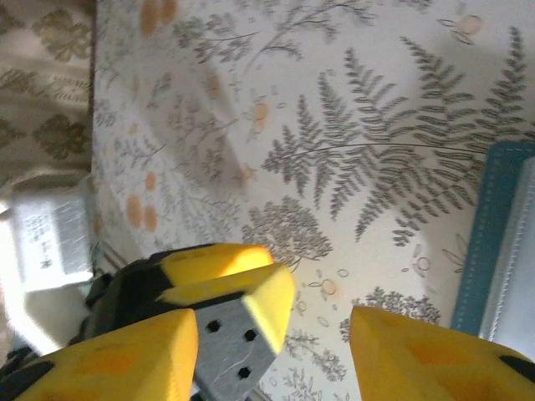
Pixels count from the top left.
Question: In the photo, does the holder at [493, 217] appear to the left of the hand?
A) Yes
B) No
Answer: B) No

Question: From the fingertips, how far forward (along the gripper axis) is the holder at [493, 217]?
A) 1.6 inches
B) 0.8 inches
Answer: A) 1.6 inches

